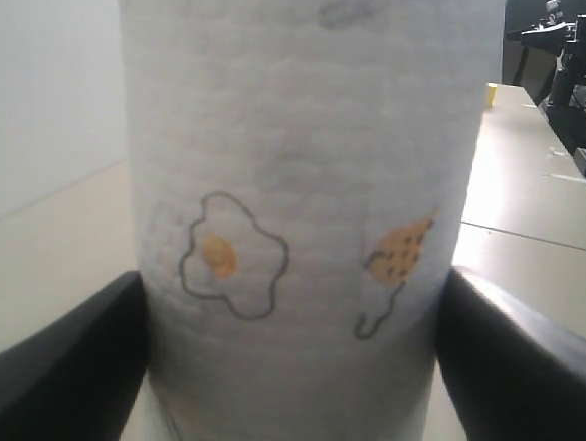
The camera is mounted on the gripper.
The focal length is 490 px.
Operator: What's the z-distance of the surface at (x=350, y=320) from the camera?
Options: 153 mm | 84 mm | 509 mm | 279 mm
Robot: 84 mm
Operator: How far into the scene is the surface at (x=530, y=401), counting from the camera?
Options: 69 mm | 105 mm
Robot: 69 mm
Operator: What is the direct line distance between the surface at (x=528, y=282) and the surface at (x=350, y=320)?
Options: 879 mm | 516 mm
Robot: 516 mm
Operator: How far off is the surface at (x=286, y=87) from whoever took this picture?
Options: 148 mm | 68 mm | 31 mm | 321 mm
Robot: 68 mm
